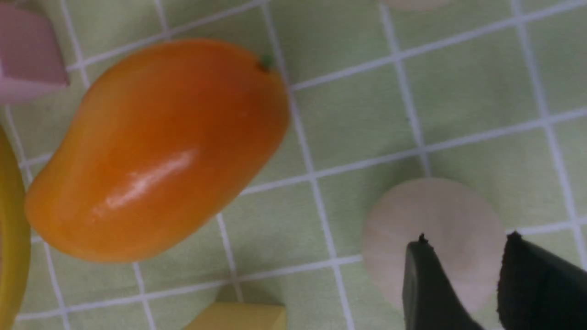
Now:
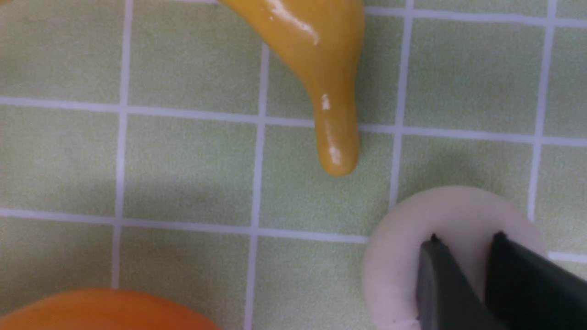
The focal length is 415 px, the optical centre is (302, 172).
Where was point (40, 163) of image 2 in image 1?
[109, 17]
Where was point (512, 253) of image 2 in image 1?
on the gripper
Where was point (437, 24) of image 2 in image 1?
out of view
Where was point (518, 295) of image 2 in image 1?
on the gripper
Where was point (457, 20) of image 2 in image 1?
out of view
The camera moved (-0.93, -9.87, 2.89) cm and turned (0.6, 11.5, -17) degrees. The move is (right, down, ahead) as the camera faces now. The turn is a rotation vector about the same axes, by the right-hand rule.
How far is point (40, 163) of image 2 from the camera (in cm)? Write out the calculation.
In image 1: (109, 17)
Lens distortion: small
With the camera's turn undone = (109, 17) rotated by (-0.6, -11.5, 17) degrees = (61, -63)
Parallax in y = -63 - 163 = -226 px
Pixels from centre = -63 - 172 = -235 px
Depth = (focal length * move down - pixels from centre * move ahead) / parallax = (415 * (-9.87) - (-235) * 2.89) / (-226) = (-4096.05 - (-679.15)) / (-226) = -3416.9 / (-226) = 15.1 cm
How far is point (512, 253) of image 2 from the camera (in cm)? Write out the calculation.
In image 1: it moves with the camera, so can't triangulate
Depth by eye ≈ 10.1 cm
